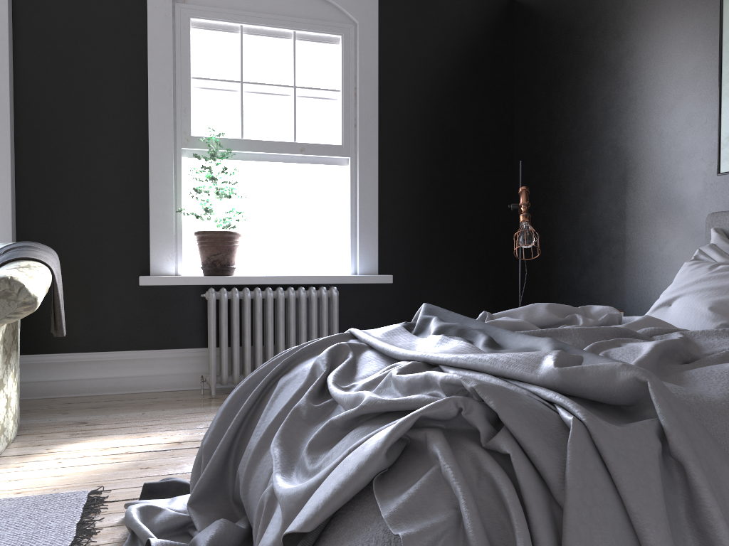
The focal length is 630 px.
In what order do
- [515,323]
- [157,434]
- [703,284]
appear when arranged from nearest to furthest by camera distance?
[515,323] < [703,284] < [157,434]

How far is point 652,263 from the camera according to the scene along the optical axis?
4.27 metres

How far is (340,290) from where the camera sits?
543cm

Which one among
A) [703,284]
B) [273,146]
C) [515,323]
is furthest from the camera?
[273,146]

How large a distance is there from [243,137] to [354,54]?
3.92 feet

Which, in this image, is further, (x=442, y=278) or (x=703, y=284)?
(x=442, y=278)

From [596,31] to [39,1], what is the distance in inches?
164

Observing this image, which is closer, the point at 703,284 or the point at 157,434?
the point at 703,284

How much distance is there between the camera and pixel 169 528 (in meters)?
2.28

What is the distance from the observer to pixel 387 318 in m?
5.57

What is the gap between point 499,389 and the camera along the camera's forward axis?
1391 mm

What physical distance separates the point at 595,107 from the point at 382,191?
1.83 m

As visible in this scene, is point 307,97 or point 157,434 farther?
point 307,97

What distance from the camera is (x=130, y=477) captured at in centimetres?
295

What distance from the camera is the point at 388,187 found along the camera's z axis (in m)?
5.53

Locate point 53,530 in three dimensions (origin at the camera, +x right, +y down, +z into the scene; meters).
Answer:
(-1.15, 0.91, 2.34)

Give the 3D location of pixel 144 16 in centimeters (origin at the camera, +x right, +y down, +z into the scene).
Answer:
(-170, -208, 487)

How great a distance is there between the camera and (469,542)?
1135mm

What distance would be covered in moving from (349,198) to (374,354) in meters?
3.18

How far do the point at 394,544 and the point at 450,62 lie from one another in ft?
17.0

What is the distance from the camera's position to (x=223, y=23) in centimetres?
498

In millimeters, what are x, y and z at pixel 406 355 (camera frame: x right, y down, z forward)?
(134, 225, 2024)

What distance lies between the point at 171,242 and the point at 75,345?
1055mm
